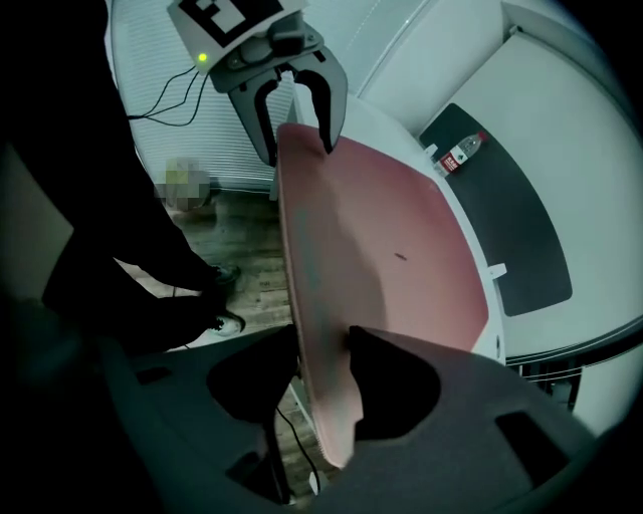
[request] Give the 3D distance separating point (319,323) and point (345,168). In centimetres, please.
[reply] Around 15.8 centimetres
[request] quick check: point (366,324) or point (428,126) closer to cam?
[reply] Point (366,324)
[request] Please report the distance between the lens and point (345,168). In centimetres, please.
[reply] Around 15.6 centimetres
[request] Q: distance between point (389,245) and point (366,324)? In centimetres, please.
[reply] Around 8.4 centimetres
